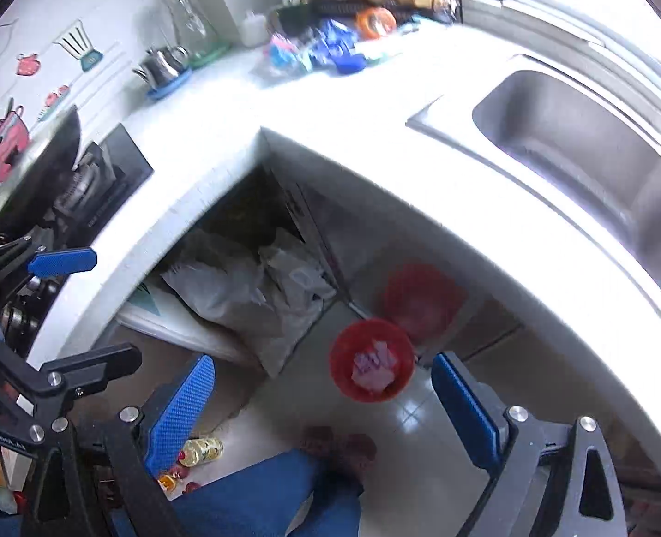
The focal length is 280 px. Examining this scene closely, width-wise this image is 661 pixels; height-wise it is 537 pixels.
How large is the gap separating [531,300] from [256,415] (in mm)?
972

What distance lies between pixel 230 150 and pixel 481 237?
0.271 metres

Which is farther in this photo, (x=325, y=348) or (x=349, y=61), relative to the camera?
(x=325, y=348)

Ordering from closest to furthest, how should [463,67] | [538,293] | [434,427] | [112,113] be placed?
1. [538,293]
2. [463,67]
3. [112,113]
4. [434,427]

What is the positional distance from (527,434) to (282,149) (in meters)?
0.318

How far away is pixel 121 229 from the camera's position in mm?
281

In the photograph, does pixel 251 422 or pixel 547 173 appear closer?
pixel 547 173

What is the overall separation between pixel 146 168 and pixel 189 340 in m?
0.348

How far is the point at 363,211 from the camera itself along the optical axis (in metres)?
0.251

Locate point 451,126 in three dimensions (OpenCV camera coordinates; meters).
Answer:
(0.116, -0.136, 0.226)

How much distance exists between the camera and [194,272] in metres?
0.571

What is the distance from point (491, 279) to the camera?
0.581ft

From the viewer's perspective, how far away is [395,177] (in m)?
0.215

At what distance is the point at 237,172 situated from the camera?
0.312 meters

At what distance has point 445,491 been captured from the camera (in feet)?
2.118

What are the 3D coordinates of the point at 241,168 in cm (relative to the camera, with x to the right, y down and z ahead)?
(-10.7, -12.1, 31.3)

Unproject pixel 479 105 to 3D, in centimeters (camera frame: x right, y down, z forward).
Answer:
(16.7, -18.2, 24.2)

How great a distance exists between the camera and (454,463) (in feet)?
2.240

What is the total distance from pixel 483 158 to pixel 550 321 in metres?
0.143

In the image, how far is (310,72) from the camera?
32.7 centimetres

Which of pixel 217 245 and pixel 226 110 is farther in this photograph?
pixel 217 245

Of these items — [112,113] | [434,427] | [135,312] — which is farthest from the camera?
[434,427]

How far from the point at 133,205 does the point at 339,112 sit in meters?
0.281
